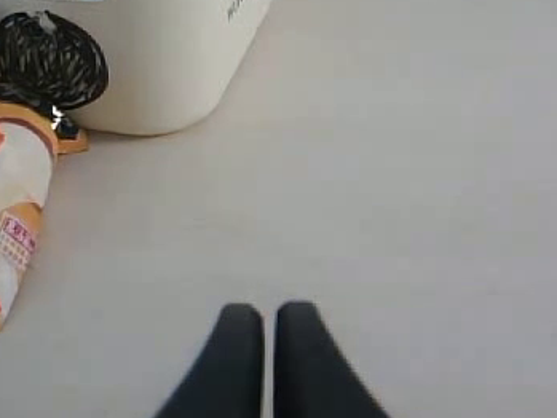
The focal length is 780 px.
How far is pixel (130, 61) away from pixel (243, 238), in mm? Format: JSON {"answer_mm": 117}
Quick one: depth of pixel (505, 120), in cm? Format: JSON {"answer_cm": 48.1}
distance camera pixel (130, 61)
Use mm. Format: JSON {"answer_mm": 424}
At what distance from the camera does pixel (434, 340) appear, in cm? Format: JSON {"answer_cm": 34.8}
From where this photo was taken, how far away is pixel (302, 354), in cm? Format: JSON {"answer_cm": 10.0}
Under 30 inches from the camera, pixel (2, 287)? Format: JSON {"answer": true}
